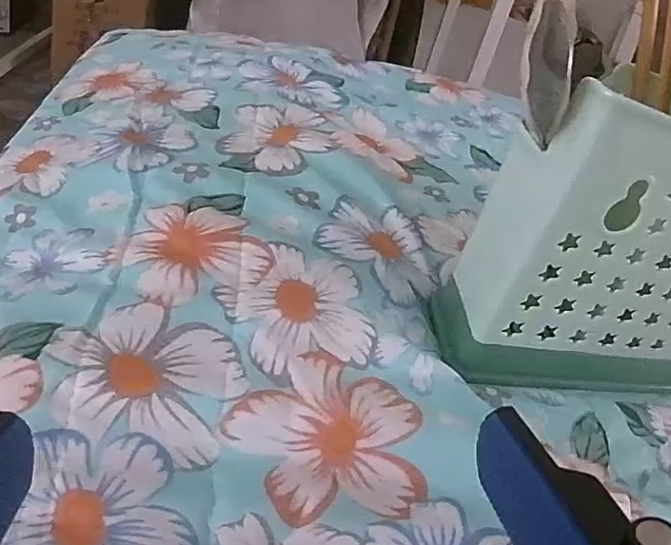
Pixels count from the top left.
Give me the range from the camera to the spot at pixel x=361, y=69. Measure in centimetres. That's 45.2 centimetres.
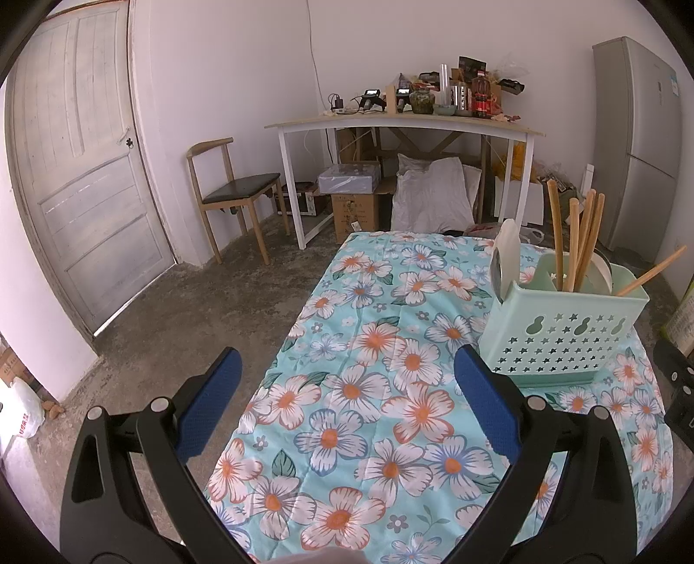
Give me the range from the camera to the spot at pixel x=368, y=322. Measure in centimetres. That's 34.2 centimetres.
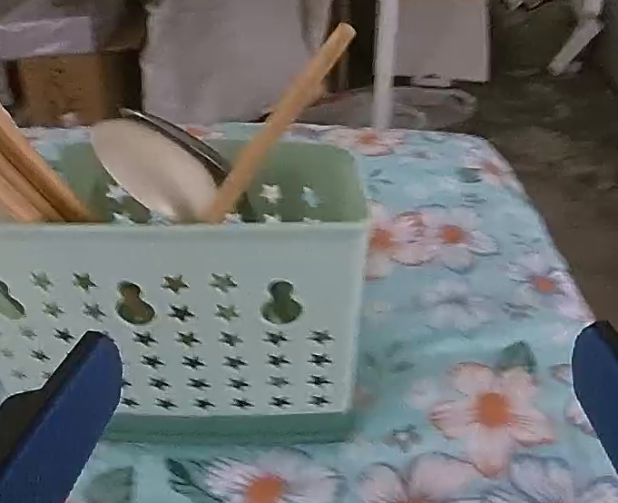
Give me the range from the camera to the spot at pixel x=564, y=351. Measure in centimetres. That's 31.3 centimetres.
